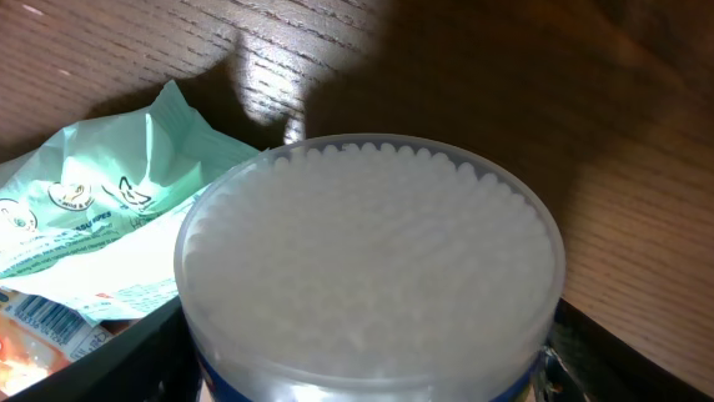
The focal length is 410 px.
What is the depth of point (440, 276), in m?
0.076
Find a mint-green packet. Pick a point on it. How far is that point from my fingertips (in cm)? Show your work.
Where the fingertips would meet: pixel (363, 324), depth ≈ 9.5 cm
Mint-green packet: pixel (122, 165), depth ≈ 10.8 cm
Forward = object depth - fingertip depth = 10.8 - 9.5 = 1.3 cm
Right of the fingertips ≈ -6.5 cm
Down from the fingertips ≈ -3.8 cm
Distance = √(forward² + right² + down²) = √(1.3² + (-6.5)² + (-3.8)²) = 7.6 cm
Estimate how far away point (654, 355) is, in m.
0.147
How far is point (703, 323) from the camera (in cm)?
13.6
